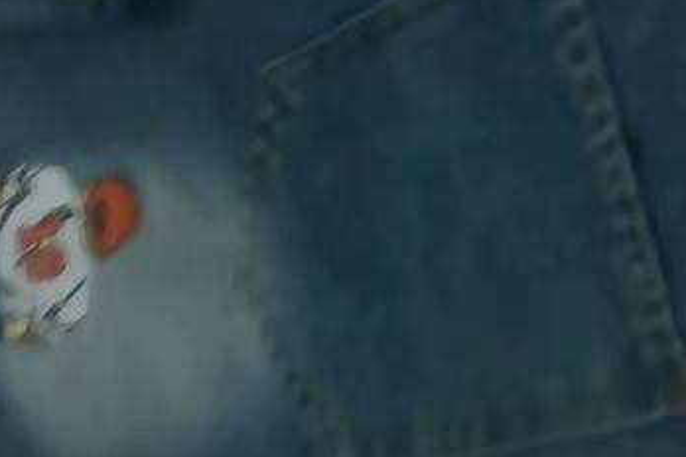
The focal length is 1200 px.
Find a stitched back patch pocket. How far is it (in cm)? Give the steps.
Location: (462, 296)
Edge pixels: (380, 4), (506, 451)
Span in pixels = sqrt((506 - 380)**2 + (451 - 4)**2) = 464 px
Real span ~ 12.2 cm
Depth = focal length * real span / span in pixels = 1200 * 12.2 / 464 = 31.6 cm
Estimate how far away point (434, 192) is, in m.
0.31
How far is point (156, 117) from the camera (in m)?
0.37
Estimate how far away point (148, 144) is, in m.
0.38
